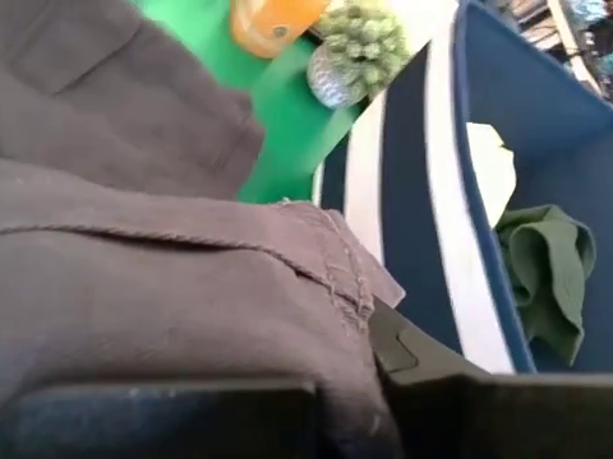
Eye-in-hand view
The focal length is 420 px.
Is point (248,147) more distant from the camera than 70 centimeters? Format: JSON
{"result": false}
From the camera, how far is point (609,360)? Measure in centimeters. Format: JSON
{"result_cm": 41.3}
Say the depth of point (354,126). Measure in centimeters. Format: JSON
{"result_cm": 47.1}
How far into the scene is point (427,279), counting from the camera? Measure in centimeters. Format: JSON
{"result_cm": 29.7}
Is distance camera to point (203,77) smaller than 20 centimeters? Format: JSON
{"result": false}
